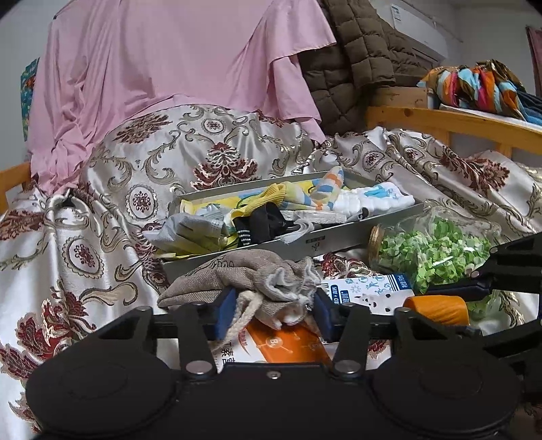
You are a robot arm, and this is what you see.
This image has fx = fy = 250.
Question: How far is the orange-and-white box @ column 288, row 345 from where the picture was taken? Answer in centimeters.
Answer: 14.0

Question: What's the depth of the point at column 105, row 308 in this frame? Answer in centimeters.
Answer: 19.6

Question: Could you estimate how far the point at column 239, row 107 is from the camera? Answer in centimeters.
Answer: 91.7

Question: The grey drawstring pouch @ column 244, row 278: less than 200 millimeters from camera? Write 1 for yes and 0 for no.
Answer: 1

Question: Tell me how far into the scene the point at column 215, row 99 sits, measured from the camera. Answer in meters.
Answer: 0.876

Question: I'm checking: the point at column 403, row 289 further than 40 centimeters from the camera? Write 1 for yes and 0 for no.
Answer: 0

